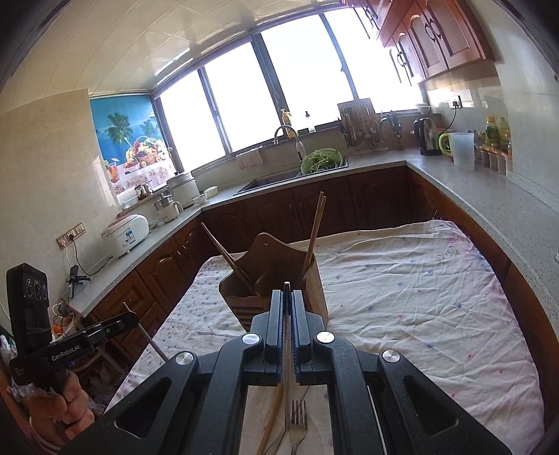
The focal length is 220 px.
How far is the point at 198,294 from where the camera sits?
578 millimetres

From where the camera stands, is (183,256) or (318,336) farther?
(183,256)

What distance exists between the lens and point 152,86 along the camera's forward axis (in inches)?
65.74

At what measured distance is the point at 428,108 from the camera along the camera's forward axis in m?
1.230

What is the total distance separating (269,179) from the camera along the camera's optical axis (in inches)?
67.20

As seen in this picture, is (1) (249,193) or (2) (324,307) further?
(1) (249,193)

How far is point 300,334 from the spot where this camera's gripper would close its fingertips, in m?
0.050

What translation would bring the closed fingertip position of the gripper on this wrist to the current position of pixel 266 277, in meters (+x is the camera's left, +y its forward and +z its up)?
(0.027, 0.193, -0.019)

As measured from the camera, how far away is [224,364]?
61 mm

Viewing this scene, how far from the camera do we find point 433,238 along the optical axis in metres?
0.442

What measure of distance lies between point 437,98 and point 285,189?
58.76 inches

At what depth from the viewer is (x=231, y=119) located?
6.111ft

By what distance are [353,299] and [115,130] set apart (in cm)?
229.5

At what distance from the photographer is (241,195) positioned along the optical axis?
4.560ft

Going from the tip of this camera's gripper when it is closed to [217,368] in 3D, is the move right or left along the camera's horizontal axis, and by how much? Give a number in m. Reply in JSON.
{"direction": "left", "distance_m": 0.023}

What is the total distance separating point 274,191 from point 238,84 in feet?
4.286

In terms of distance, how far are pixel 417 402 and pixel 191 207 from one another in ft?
6.026

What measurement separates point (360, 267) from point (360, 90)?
1729mm

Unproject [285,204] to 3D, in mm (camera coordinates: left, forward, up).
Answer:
(-7, 1354, 223)

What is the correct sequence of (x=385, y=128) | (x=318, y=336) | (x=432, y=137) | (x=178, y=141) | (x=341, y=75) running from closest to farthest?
(x=318, y=336) → (x=432, y=137) → (x=385, y=128) → (x=341, y=75) → (x=178, y=141)

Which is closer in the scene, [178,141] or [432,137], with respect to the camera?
[432,137]

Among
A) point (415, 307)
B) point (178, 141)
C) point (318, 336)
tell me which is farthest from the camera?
point (178, 141)

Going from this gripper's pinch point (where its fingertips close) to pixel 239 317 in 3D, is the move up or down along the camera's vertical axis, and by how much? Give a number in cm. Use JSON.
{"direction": "down", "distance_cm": 9.7}

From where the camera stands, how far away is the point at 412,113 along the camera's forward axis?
1.285m

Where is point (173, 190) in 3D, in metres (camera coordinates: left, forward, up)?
(0.970, 1.683, 0.436)

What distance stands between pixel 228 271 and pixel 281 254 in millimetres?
364

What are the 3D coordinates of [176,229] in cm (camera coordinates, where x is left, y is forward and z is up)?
(70.0, 127.4, 6.8)
